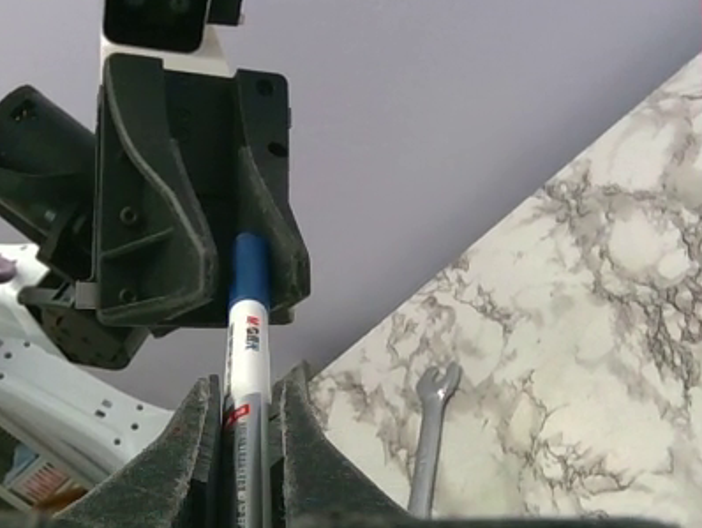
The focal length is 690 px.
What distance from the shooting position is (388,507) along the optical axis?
3.23 inches

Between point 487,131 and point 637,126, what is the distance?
0.491 feet

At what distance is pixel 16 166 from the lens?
1.018ft

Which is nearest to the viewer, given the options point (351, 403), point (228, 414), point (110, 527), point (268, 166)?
point (110, 527)

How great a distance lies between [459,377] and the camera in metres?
0.621

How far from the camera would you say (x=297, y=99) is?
2.451 ft

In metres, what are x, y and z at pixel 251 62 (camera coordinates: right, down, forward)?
(-0.105, -0.209, 0.727)

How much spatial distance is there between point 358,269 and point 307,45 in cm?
25.8

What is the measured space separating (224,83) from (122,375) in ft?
2.133

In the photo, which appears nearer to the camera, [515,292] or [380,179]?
[515,292]

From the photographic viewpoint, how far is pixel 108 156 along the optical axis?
25.1 centimetres

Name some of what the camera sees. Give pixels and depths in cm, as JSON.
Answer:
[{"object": "marker", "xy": [242, 405], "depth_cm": 13.1}]

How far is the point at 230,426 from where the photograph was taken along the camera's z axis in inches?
4.72

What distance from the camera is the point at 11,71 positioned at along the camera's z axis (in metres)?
0.675

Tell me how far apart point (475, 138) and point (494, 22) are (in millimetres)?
121

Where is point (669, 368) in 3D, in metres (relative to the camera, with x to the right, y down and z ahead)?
(0.209, 0.069, 0.471)

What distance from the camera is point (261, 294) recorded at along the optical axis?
183 mm

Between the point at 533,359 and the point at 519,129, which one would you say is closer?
the point at 533,359
